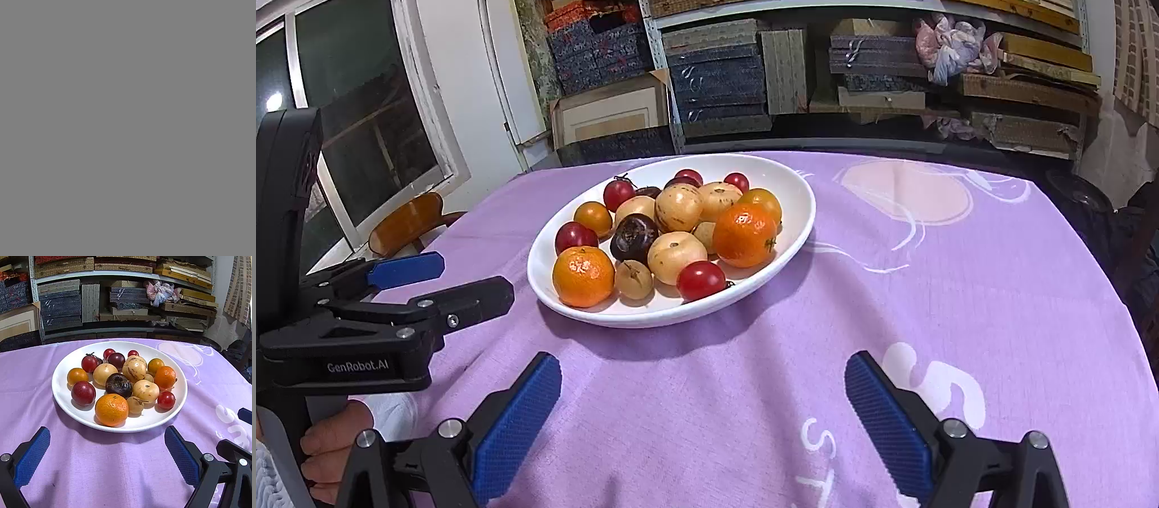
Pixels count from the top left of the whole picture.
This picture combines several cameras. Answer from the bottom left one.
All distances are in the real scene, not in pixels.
Query: Estimate the distance that separates the point at (x=111, y=417) and the point at (x=158, y=494). Answer in a sentence.
Result: The point at (x=158, y=494) lies at a distance from the point at (x=111, y=417) of about 126 millimetres.
Query: How far off is the point at (x=87, y=411) from whoever took this picture? Answer in a sentence.
Result: The distance between the lens and the point at (x=87, y=411) is 220 millimetres.
Query: how far is it the point at (x=110, y=381) to the point at (x=107, y=322)
Answer in a sentence.
Result: Measured point to point, the point at (x=110, y=381) and the point at (x=107, y=322) are 1251 millimetres apart.
Query: More than 400 millimetres between the camera and the point at (x=108, y=465)?
Result: No
Query: Work out how far the point at (x=56, y=318) is from the camera's viewpoint. Answer in a sentence.
Result: From the viewpoint of this photo, the point at (x=56, y=318) is 1152 millimetres away.
Query: From the camera's point of view, is the point at (x=158, y=494) or the point at (x=110, y=381) farther away? Answer in a sentence.
Result: Given the point at (x=110, y=381) and the point at (x=158, y=494), the farther one from the lens is the point at (x=110, y=381).
